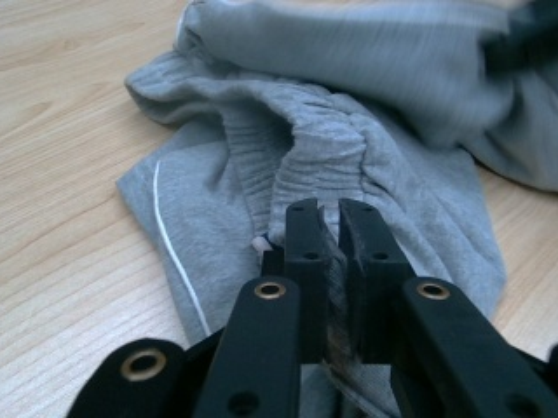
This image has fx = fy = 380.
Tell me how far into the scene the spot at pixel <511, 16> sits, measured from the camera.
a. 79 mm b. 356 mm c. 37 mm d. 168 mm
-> d.
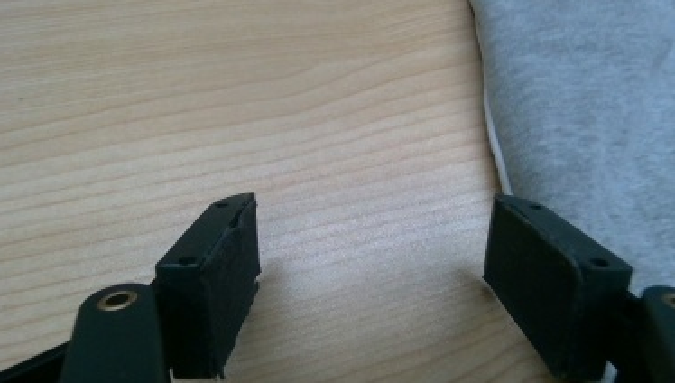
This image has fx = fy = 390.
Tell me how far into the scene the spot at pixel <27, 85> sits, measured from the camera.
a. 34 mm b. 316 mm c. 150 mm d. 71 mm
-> c.
